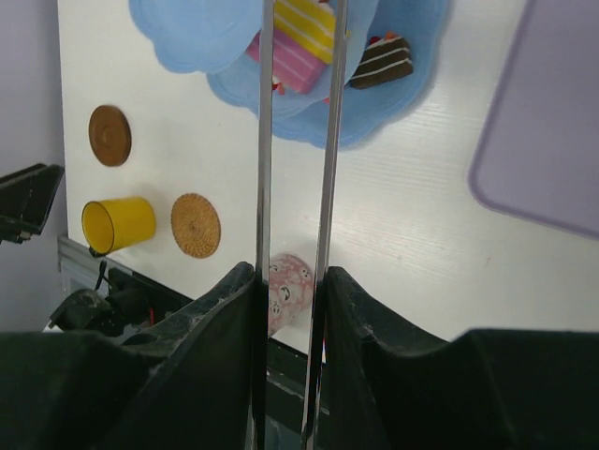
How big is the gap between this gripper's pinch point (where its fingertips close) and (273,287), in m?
0.287

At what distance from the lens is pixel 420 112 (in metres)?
0.395

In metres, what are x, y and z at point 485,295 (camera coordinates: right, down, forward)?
(0.205, 0.080, 0.396)

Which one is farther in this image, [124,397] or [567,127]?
[567,127]

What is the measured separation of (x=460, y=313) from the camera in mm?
413

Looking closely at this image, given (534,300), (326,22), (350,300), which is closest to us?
(350,300)

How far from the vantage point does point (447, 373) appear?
1.23 inches

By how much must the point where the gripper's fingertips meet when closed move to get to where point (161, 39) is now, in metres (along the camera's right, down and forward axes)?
(-0.103, -0.161, 0.136)

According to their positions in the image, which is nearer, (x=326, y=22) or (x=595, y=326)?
(x=326, y=22)

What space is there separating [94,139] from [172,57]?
49.0cm

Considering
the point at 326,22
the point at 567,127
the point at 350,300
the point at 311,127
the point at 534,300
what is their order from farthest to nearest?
the point at 311,127
the point at 534,300
the point at 567,127
the point at 326,22
the point at 350,300

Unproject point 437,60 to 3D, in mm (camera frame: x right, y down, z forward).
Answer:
(145, -167, 377)

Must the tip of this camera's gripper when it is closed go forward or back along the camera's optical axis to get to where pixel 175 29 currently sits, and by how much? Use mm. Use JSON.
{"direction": "forward", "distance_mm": 129}

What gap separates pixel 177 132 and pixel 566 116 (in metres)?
0.504

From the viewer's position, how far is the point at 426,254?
0.420 m

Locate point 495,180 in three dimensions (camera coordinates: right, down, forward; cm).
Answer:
(20.0, -4.2, 36.8)

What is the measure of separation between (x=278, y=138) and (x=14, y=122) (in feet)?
1.802

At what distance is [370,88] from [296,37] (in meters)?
0.134

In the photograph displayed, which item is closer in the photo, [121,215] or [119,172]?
[121,215]

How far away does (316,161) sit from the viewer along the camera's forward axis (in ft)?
1.535

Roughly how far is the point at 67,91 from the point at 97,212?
0.289 metres

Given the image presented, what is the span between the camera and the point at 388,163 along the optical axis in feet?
1.387

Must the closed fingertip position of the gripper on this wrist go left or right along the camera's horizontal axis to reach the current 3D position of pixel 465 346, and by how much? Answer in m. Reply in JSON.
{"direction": "right", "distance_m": 0.018}

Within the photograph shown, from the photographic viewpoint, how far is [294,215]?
1.642 ft

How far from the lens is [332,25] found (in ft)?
0.962

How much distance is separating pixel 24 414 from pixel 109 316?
0.652m

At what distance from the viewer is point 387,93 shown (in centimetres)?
40.1
